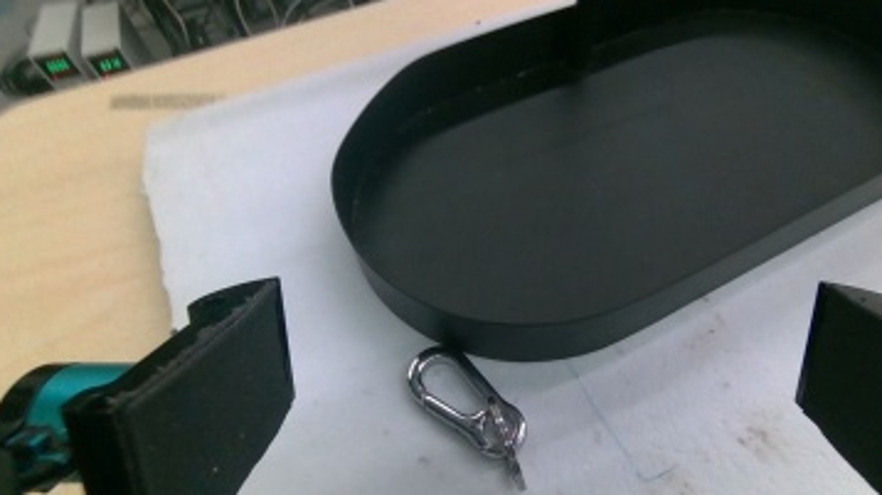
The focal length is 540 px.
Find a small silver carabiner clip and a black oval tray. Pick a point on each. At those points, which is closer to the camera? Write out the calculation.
Small silver carabiner clip: at (491, 427), depth ≈ 18.3 cm
Black oval tray: at (592, 158), depth ≈ 25.1 cm
Comparison: 18.3 < 25.1
Closer: small silver carabiner clip
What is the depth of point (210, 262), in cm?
22.6
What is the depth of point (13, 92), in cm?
121.1
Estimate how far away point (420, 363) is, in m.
0.195
